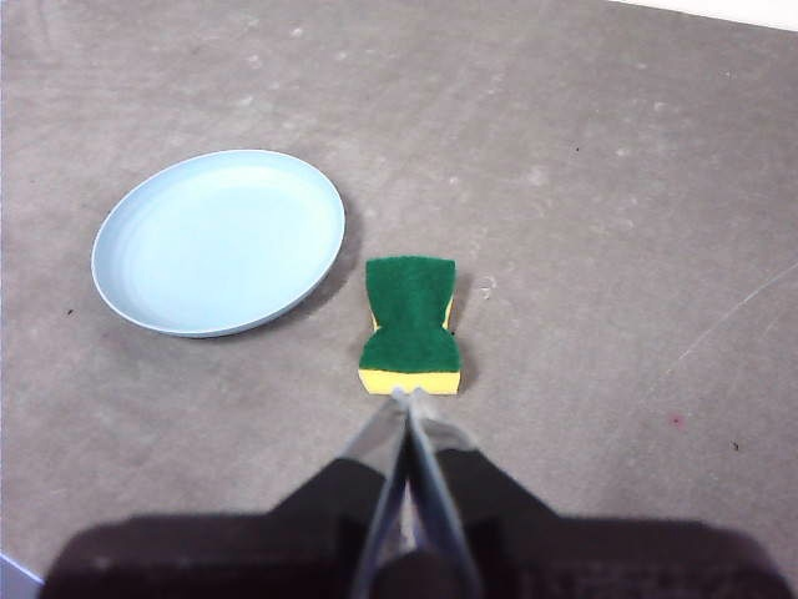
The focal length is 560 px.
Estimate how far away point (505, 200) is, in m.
0.50
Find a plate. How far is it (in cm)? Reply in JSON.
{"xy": [220, 241], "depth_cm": 47.3}
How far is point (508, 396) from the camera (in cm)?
38.5
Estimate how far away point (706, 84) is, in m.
0.58
